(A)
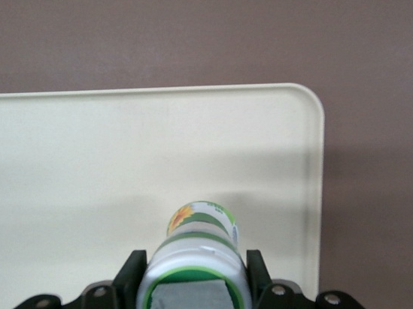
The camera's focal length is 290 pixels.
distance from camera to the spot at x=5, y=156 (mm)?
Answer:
Approximately 300 millimetres.
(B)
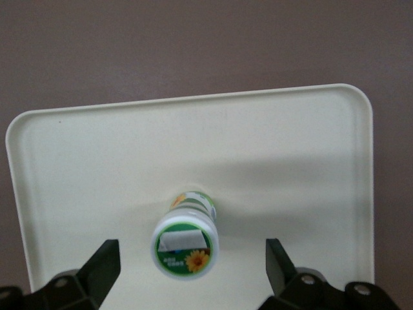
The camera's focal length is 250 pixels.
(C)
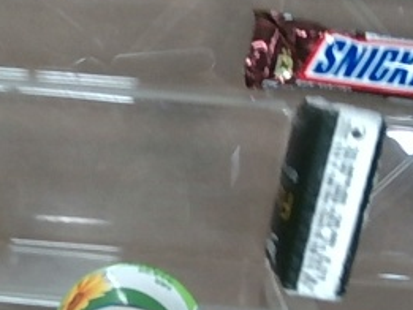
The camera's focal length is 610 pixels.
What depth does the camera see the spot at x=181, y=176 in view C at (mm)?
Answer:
Depth: 375 millimetres.
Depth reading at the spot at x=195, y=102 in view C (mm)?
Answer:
Estimated at 372 millimetres.
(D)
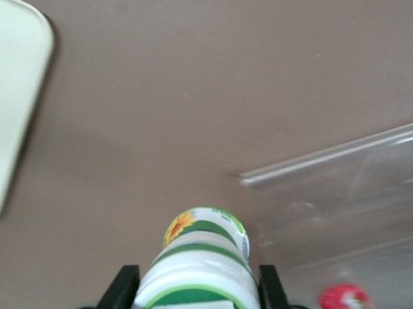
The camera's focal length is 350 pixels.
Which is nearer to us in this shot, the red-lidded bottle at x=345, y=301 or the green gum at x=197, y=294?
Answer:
Closer: the green gum
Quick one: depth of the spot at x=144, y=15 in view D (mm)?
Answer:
The spot at x=144, y=15 in view D sits about 375 millimetres away.
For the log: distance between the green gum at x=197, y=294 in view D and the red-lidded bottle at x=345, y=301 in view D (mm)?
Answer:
Best guess: 234 millimetres.
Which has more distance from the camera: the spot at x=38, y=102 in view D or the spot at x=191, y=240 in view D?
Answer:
That would be the spot at x=38, y=102 in view D.
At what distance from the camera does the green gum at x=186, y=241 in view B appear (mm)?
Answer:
The camera is 190 millimetres from the green gum at x=186, y=241 in view B.
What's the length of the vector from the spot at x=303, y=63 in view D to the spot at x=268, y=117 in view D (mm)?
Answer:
Somewhere around 70 millimetres.
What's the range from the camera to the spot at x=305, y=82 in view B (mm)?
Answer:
264 millimetres.
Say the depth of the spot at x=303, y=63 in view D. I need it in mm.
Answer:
I'd say 374 millimetres.
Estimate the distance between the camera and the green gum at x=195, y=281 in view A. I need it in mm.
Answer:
About 126 millimetres from the camera.
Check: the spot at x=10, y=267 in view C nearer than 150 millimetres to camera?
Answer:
No
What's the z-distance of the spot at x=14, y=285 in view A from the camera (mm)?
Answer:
The depth is 322 millimetres.
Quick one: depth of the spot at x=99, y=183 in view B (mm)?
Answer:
About 278 millimetres from the camera.
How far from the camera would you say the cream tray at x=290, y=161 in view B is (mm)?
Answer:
Its depth is about 272 millimetres.
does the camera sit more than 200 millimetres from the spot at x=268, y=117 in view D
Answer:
Yes
